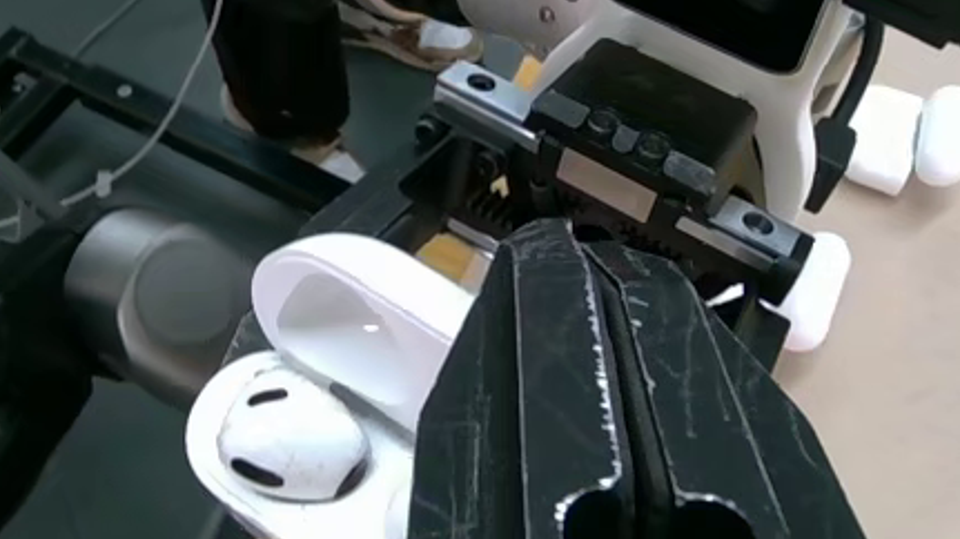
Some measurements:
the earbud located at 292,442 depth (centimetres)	11.1
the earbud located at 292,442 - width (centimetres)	1.9
